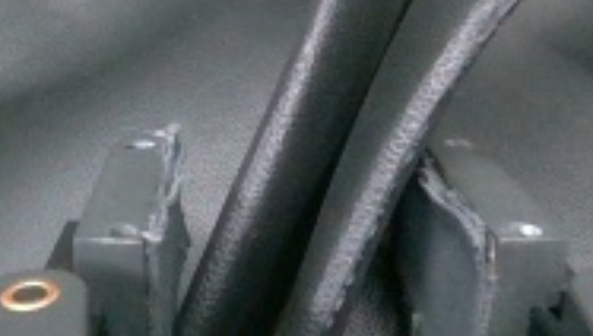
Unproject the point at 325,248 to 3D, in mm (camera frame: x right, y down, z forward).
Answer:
(3, 10, 83)

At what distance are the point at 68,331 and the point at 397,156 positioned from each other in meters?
0.042

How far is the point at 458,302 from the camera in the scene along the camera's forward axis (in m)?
0.080

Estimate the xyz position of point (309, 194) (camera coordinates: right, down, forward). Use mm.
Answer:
(1, 3, 89)

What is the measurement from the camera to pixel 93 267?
0.071m

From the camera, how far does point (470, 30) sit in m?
0.083

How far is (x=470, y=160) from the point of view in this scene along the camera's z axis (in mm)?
92

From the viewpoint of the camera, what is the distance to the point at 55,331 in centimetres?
6.3

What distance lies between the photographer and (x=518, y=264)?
7.4cm

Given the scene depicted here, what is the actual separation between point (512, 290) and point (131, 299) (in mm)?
40

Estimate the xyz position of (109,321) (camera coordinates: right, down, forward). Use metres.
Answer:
(-0.020, 0.016, 0.073)

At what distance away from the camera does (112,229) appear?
2.85 inches

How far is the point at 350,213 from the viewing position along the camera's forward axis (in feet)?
0.273

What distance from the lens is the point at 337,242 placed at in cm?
8.3
